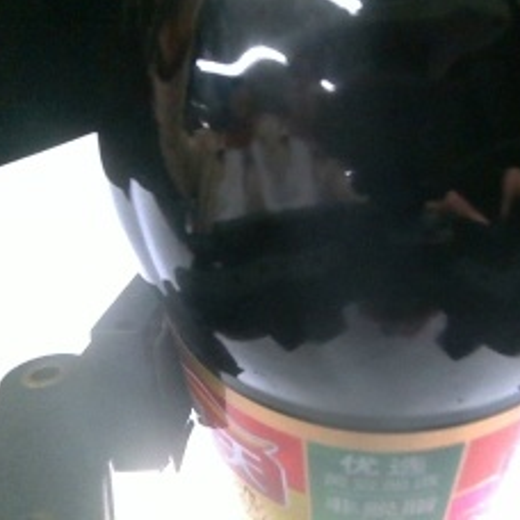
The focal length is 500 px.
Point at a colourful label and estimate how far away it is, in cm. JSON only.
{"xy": [322, 473], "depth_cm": 6.5}
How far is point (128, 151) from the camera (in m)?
0.05
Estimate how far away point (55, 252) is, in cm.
30.2
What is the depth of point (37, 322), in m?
0.25
